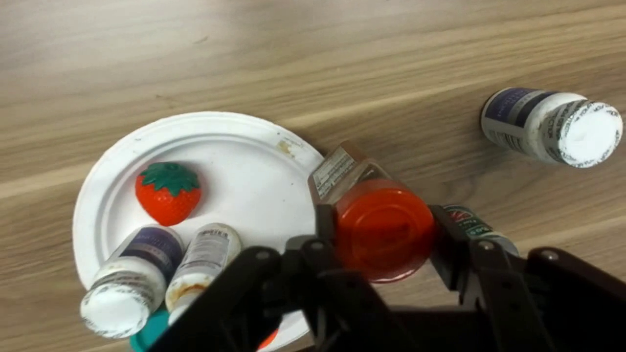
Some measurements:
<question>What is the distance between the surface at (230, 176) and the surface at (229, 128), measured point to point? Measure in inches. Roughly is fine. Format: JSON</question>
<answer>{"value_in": 2}</answer>
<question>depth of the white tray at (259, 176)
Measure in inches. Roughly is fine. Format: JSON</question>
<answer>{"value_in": 11}</answer>
